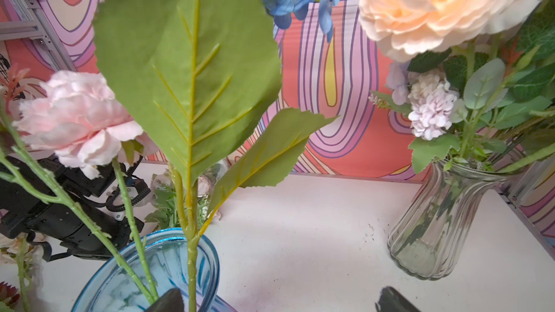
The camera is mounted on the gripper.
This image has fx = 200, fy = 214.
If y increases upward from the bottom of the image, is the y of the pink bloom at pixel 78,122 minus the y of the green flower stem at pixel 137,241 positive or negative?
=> Positive
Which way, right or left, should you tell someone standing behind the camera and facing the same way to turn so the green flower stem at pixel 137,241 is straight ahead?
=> Left
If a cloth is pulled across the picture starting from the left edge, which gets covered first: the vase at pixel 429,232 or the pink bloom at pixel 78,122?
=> The pink bloom
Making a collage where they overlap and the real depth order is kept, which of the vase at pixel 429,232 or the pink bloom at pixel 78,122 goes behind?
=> The vase
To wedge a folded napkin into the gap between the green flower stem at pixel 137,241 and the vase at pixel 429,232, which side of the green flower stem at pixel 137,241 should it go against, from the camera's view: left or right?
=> Right
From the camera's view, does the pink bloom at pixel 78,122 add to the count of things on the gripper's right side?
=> No
